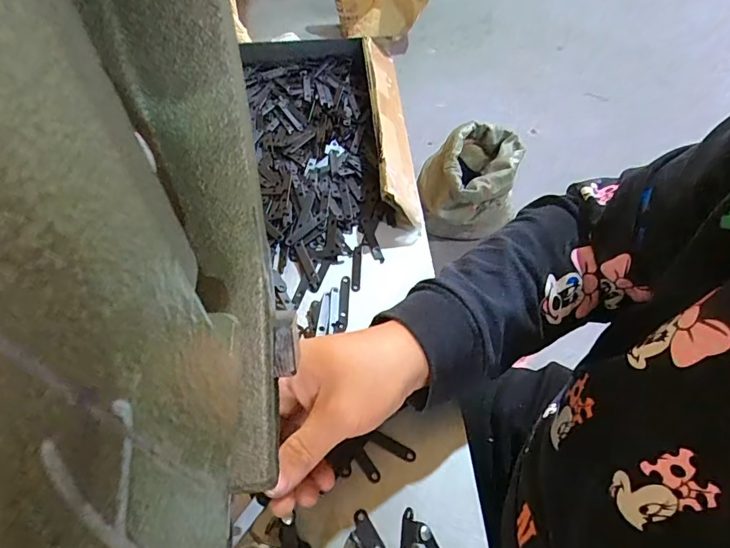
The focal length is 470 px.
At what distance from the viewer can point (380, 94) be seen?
54.0 centimetres

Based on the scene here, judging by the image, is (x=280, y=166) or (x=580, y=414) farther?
(x=280, y=166)

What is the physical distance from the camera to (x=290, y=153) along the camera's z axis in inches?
20.35

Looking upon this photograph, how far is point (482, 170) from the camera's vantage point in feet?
4.605

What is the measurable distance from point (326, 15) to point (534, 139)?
1226mm

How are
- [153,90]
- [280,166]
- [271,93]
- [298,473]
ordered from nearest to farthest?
[153,90] < [298,473] < [280,166] < [271,93]

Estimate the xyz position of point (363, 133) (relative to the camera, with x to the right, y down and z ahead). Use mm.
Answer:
(-1, -162, 536)

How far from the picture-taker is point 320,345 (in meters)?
0.276

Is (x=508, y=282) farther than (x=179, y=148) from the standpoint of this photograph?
Yes

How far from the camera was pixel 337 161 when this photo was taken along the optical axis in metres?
0.513

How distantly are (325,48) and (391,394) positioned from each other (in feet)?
1.729

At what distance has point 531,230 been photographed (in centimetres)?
34.9

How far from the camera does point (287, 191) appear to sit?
47.2 cm

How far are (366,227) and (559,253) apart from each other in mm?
191

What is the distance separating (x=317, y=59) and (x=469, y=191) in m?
0.734

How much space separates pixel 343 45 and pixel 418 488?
0.548 metres

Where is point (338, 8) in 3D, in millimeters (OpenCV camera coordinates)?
(-123, -1253, 2184)

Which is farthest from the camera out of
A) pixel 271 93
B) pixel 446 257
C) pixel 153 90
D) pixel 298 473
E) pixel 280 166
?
pixel 446 257

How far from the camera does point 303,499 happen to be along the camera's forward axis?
0.260 m

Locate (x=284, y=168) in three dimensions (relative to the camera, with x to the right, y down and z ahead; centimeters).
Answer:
(-8.7, -11.4, 49.8)

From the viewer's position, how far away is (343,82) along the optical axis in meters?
0.600

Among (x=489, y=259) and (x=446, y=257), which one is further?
(x=446, y=257)

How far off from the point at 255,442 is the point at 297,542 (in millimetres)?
170
